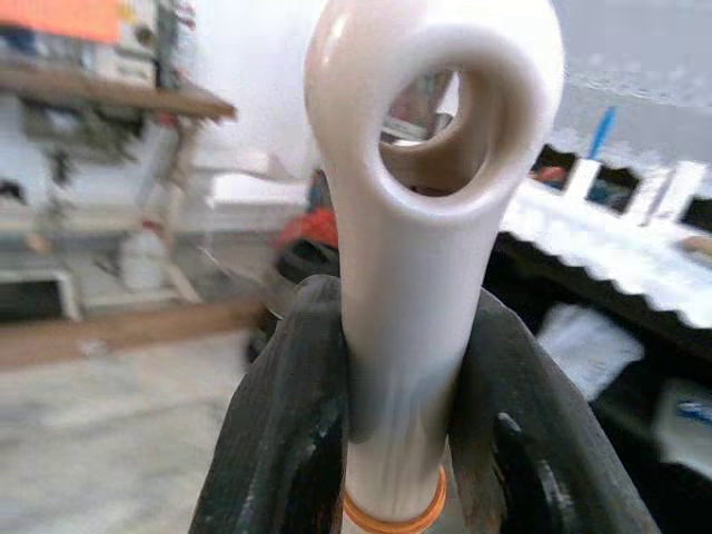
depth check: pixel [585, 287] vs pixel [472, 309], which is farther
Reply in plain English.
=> Between pixel [585, 287] and pixel [472, 309], the more distant from the lens is pixel [585, 287].
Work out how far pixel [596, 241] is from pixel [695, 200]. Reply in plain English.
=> In the real scene, pixel [596, 241] and pixel [695, 200] are separated by 31.4 centimeters, point to point.
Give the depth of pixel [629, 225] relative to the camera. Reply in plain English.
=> Pixel [629, 225] sits 89.5 centimeters from the camera.
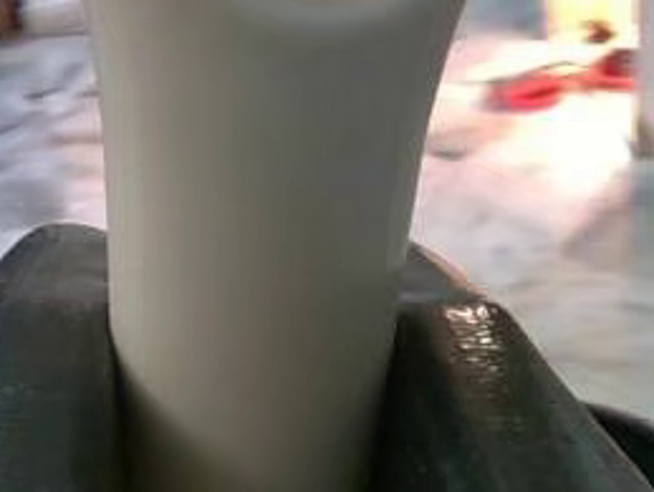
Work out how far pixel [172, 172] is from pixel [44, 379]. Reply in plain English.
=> In the real scene, pixel [172, 172] and pixel [44, 379] are separated by 1.6 centimeters, point to point.
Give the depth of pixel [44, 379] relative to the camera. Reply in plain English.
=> Pixel [44, 379] sits 6.5 centimeters from the camera.
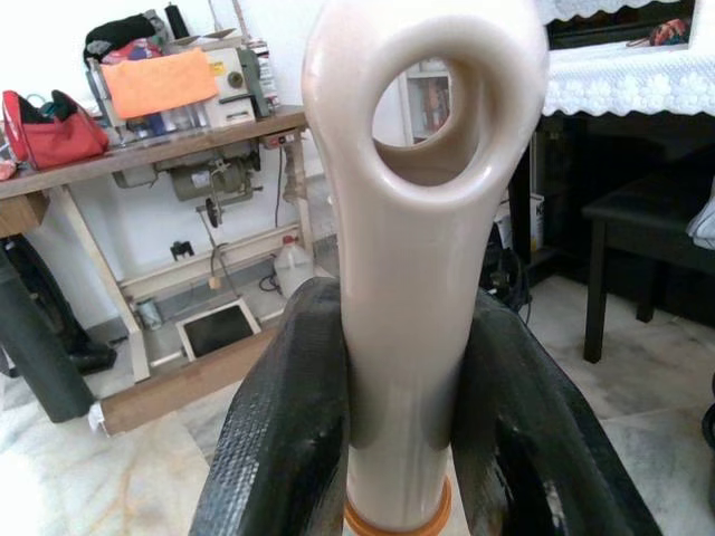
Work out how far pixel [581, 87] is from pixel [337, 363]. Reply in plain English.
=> In the real scene, pixel [581, 87] and pixel [337, 363] are separated by 108.7 centimeters, point to point.
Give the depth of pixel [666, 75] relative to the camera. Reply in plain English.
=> Pixel [666, 75] sits 84.0 centimeters from the camera.
